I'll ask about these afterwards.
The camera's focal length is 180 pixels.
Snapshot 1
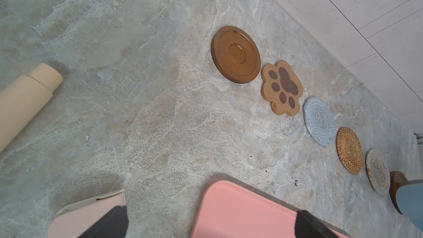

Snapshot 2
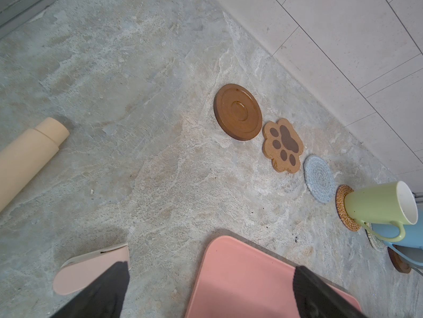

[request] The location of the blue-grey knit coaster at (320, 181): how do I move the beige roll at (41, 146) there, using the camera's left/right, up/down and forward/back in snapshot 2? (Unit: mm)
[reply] right 428 mm / down 56 mm / forward 239 mm
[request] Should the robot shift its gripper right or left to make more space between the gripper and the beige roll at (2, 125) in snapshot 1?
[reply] right
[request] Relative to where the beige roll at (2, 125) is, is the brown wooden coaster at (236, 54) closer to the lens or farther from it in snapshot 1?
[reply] farther
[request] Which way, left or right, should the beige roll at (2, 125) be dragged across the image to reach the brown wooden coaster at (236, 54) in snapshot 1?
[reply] right
